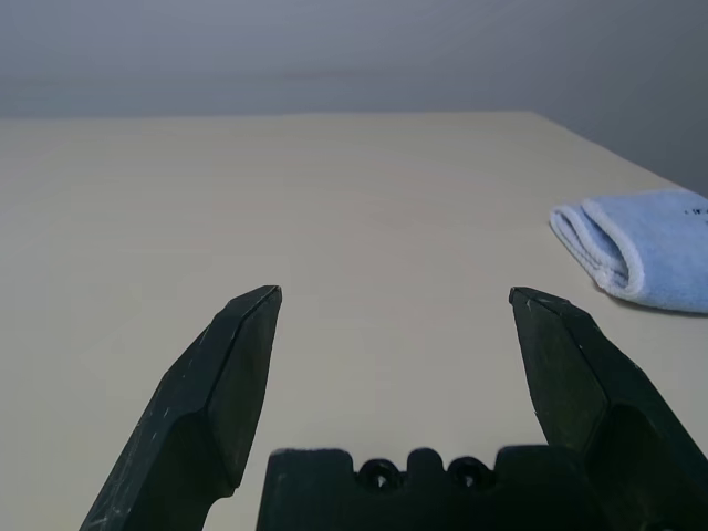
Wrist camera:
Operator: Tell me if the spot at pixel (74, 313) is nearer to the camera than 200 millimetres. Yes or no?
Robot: No.
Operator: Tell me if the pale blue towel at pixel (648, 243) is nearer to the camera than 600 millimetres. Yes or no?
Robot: Yes.
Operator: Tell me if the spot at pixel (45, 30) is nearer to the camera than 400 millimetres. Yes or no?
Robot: No.
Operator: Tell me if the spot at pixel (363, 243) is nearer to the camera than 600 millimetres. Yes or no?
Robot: Yes.
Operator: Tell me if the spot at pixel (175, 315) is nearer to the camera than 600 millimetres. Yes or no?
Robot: Yes.
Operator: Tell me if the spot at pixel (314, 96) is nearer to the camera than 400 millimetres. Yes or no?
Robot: No.
